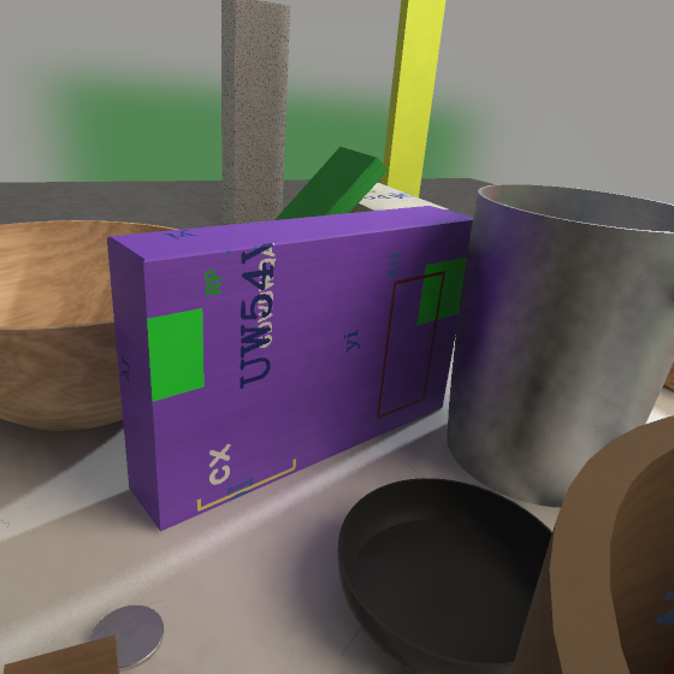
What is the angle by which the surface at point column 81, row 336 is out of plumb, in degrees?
6
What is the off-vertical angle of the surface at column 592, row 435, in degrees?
4
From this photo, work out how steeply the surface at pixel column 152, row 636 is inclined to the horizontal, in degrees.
0
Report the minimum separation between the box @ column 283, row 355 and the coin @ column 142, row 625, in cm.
3.4
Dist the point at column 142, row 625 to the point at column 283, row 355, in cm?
10.4
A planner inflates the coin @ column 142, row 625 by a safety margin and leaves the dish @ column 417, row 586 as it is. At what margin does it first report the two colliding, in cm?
5.8
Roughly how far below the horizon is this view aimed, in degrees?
24
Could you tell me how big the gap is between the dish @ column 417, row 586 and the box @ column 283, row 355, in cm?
4.5
